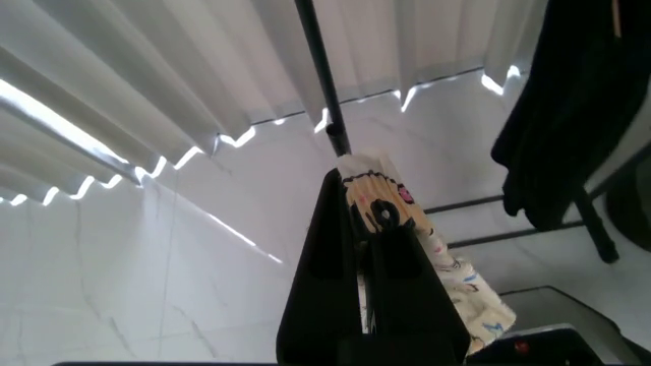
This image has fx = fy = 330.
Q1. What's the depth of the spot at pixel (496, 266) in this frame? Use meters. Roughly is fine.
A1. 1.12 meters

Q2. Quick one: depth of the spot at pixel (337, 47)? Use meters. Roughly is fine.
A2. 1.25 meters

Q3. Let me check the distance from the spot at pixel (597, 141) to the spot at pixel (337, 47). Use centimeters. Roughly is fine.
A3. 94 centimeters

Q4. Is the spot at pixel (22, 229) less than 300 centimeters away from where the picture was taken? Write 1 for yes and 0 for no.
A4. 1

